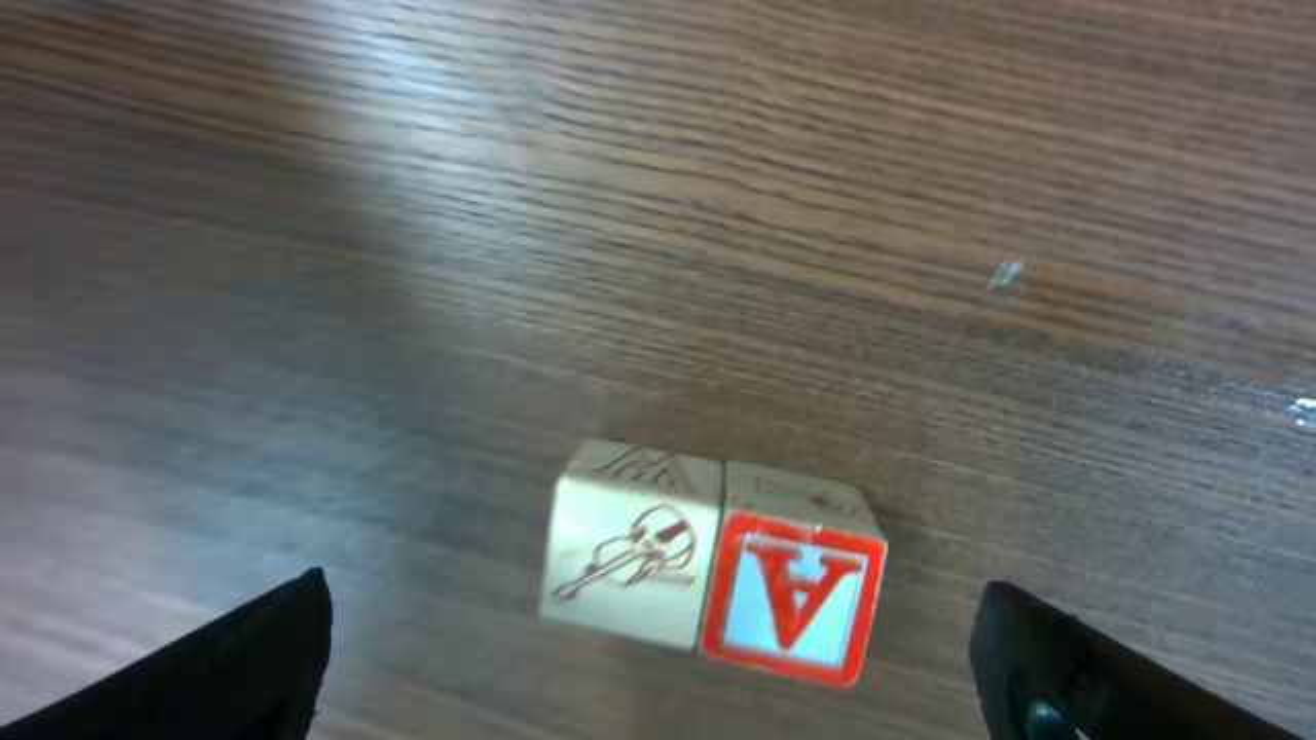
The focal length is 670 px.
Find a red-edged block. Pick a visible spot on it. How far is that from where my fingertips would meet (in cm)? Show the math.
Where the fingertips would meet: at (650, 612), depth ≈ 9.5 cm
Red-edged block: at (796, 572), depth ≈ 12.3 cm
Ahead = object depth - fingertip depth = 12.3 - 9.5 = 2.8 cm
Right of the fingertips ≈ 2.7 cm
Down from the fingertips ≈ 0.3 cm
Total distance = √(ahead² + right² + down²) = √(2.8² + 2.7² + 0.3²) = 3.9 cm
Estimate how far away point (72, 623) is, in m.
0.183
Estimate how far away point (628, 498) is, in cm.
12.5
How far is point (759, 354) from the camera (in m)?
0.147
